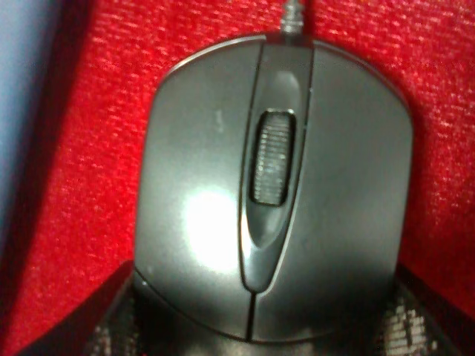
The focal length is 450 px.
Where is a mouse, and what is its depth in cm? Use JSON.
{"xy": [277, 151], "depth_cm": 9.4}
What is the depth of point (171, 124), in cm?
9.7
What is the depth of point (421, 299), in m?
0.100
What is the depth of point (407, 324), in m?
0.105
